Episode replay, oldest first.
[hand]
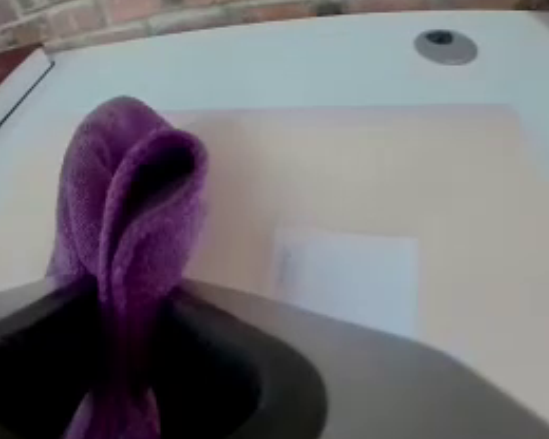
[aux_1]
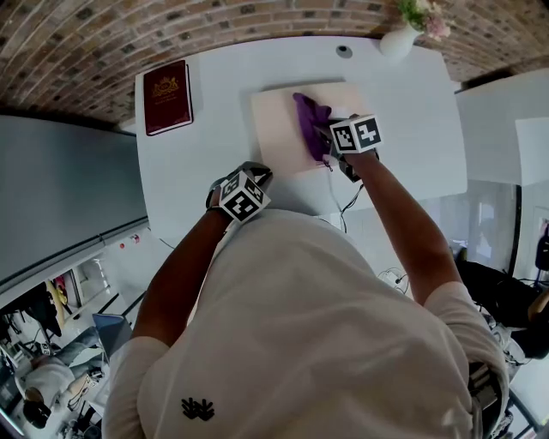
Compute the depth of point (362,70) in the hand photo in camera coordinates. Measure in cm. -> 29.1 centimeters
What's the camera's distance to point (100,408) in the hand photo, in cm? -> 10.3 centimeters
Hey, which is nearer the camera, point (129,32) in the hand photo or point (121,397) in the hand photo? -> point (121,397) in the hand photo
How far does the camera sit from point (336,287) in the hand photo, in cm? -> 20.3 centimeters
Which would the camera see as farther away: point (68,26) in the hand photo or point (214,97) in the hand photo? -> point (68,26) in the hand photo
